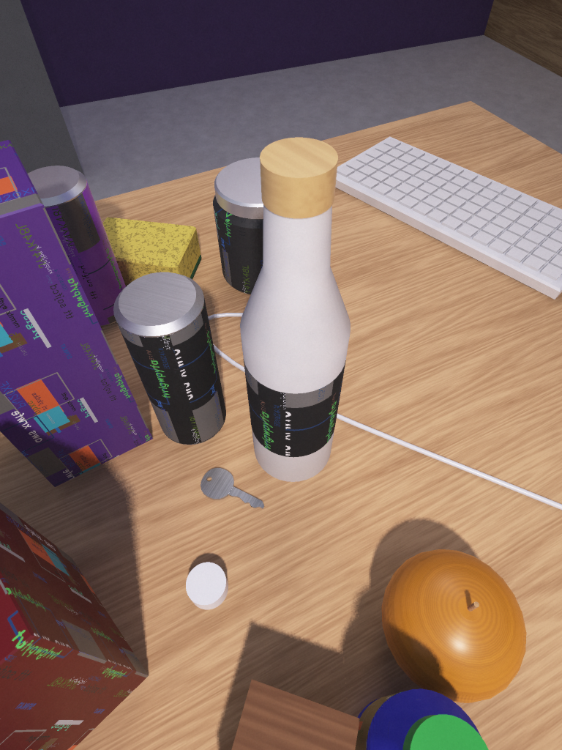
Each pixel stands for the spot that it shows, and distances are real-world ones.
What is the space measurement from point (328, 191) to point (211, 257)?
1.114 ft

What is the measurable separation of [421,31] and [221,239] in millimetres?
3466

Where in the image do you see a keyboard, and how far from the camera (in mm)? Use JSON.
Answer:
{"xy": [461, 211], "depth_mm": 517}

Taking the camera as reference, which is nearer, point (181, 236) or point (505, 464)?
point (505, 464)

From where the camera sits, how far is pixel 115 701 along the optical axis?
10.01 inches

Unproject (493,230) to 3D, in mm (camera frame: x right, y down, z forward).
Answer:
(227, -154, 496)

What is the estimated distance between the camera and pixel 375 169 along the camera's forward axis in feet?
1.874

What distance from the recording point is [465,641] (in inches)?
8.79

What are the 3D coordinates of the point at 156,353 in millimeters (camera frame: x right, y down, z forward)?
(-72, -13, 270)

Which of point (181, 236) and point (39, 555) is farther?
point (181, 236)

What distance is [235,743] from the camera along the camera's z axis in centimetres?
21.1

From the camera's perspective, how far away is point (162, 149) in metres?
2.291

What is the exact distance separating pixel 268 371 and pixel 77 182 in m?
0.228

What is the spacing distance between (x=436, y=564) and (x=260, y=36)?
3199 mm

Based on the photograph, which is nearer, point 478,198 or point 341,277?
point 341,277

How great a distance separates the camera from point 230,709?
0.262 meters

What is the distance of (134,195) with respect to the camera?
0.572 metres

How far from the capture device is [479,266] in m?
0.487
